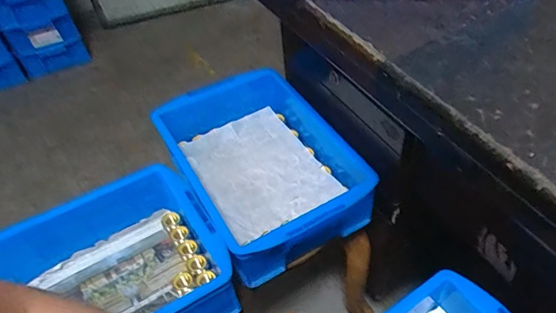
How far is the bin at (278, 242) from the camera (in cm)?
71.5
